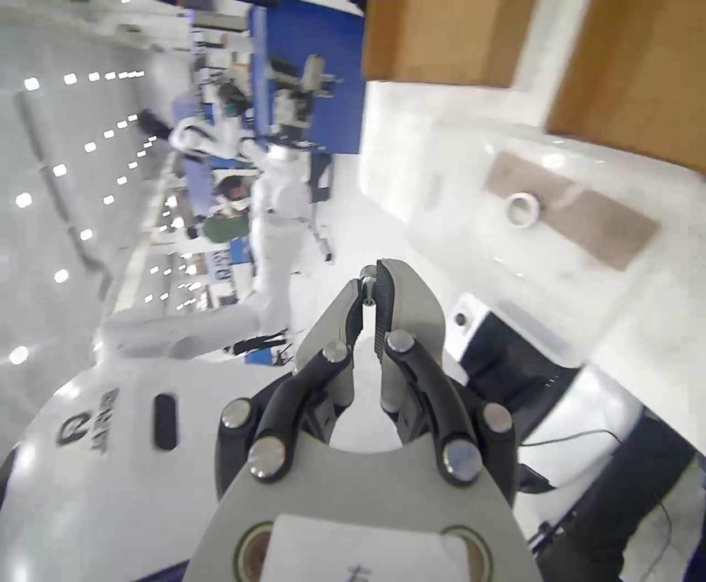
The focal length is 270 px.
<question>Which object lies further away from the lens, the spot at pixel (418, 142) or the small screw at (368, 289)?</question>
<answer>the spot at pixel (418, 142)</answer>
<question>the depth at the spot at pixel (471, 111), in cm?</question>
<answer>41.0 centimetres</answer>
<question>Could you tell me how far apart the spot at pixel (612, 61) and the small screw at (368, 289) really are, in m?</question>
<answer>0.362 metres</answer>
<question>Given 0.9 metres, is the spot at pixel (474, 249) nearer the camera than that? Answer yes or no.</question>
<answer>yes</answer>
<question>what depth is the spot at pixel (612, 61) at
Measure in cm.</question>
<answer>25.1 centimetres</answer>
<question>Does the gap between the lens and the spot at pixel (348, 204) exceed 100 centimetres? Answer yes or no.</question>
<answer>yes</answer>
